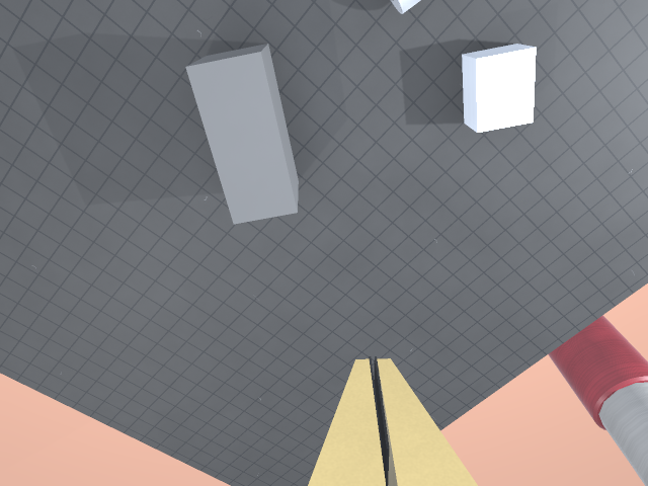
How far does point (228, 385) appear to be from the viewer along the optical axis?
1.651ft

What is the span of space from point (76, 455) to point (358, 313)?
183.9 cm

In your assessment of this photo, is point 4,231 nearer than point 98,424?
Yes

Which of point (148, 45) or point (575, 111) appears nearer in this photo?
point (148, 45)

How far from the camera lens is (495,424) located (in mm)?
1806

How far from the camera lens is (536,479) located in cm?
197.9

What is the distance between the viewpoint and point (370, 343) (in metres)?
0.48

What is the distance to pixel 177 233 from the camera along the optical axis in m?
0.41

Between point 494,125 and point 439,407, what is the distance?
0.34m

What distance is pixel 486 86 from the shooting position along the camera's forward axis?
13.10 inches

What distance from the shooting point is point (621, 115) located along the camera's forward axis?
0.38 meters

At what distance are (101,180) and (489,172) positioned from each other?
336 millimetres

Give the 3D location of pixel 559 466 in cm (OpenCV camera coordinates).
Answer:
(101.0, 95.7, 194.3)

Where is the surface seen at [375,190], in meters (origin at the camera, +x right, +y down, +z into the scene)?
(0.045, -0.046, 0.402)

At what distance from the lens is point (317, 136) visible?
0.38m

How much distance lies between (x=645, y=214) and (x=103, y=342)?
546mm

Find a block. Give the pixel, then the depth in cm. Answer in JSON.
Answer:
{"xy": [246, 132], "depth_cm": 30.6}

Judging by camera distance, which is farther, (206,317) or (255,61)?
(206,317)
